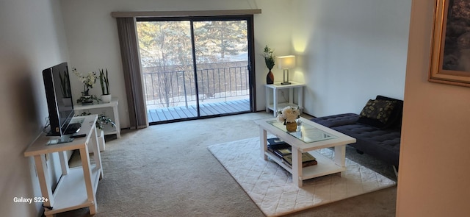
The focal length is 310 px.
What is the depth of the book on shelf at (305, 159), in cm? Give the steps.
Endpoints: (283, 162), (315, 158)
Real span ≈ 32.7 cm
Apparent span = sqrt((315 - 283)^2 + (162 - 158)^2) = 32 px
Distance = focal length * real span / apparent span = 310 * 32.7 / 32 = 316.8 cm
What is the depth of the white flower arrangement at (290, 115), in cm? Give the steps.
Endpoints: (277, 114), (300, 114)
Real span ≈ 23.7 cm
Apparent span = 300 - 277 = 23 px
Distance = focal length * real span / apparent span = 310 * 23.7 / 23 = 319.4 cm
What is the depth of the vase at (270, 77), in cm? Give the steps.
Endpoints: (270, 69), (270, 84)
Real span ≈ 27.2 cm
Apparent span = 84 - 69 = 15 px
Distance = focal length * real span / apparent span = 310 * 27.2 / 15 = 562.1 cm
